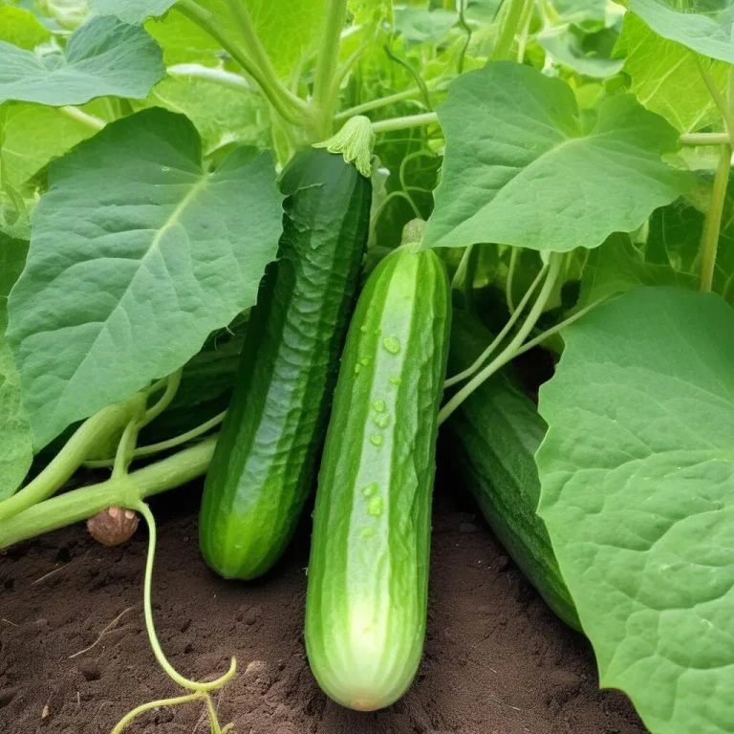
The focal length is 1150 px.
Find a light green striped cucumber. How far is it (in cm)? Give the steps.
Pixel: (378, 488)
Endpoints: (352, 706), (405, 248)
Size in pixels = sqrt((405 - 352)^2 + (706 - 248)^2) = 461 px
Physical size: about 18.0 cm
Depth = focal length * physical size / size in pixels = 1150 * 18.0 / 461 = 44.9 cm
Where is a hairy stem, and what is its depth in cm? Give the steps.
Pixel: (513, 342)
Endpoints: (439, 424), (563, 256)
Size in pixels = sqrt((563 - 439)^2 + (424 - 256)^2) = 209 px
Physical size: about 9.1 cm
Depth = focal length * physical size / size in pixels = 1150 * 9.1 / 209 = 50.1 cm
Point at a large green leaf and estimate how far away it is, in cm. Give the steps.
Pixel: (134, 263)
Endpoints: (31, 418), (240, 148)
Size in pixels = sqrt((240 - 31)^2 + (418 - 148)^2) = 341 px
Physical size: about 13.1 cm
Depth = focal length * physical size / size in pixels = 1150 * 13.1 / 341 = 44.2 cm
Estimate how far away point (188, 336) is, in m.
0.42
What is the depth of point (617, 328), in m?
0.45
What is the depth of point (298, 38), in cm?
55.8
